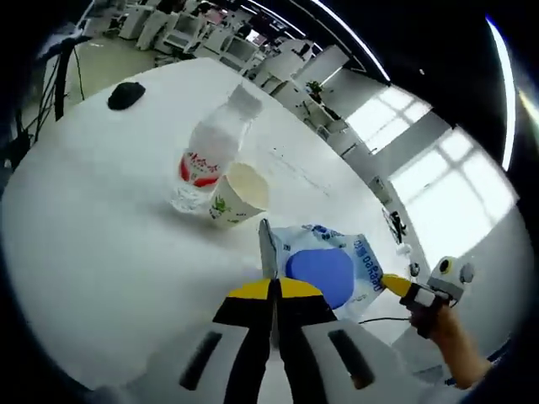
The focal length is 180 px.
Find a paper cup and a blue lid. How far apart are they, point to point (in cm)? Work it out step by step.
Paper cup: pixel (240, 195), depth ≈ 20.8 cm
Blue lid: pixel (324, 268), depth ≈ 16.9 cm
Offset across the image ≈ 12.0 cm
Depth offset = 20.8 - 16.9 = 3.9 cm
Total distance = √(offset across the image² + depth offset²) = √(12.0² + 3.9²) = 12.6 cm
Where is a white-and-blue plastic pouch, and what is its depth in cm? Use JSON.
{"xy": [290, 240], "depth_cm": 18.6}
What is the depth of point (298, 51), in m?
1.849
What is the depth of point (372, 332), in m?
0.348
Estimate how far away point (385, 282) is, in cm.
19.8
